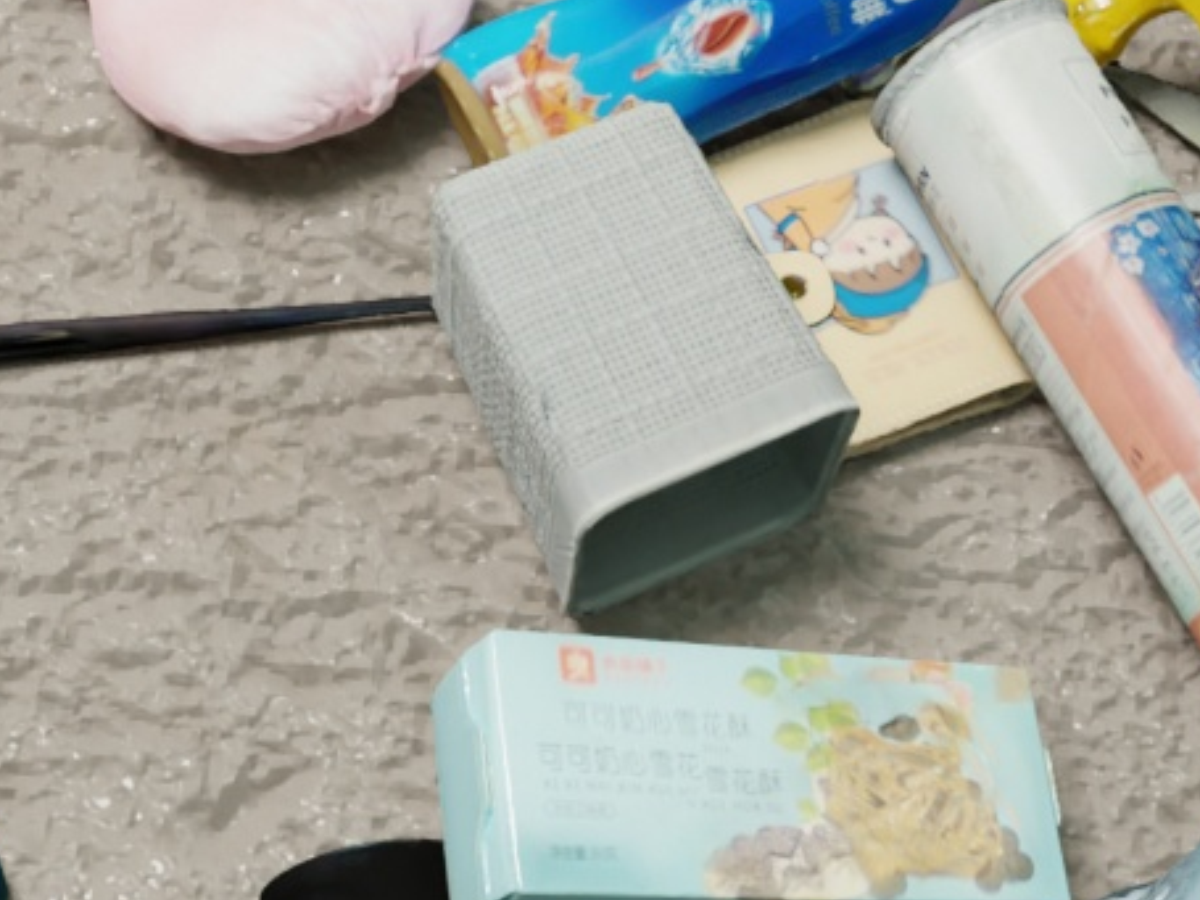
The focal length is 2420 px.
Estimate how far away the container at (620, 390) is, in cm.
71.8
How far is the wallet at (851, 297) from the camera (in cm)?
77.8
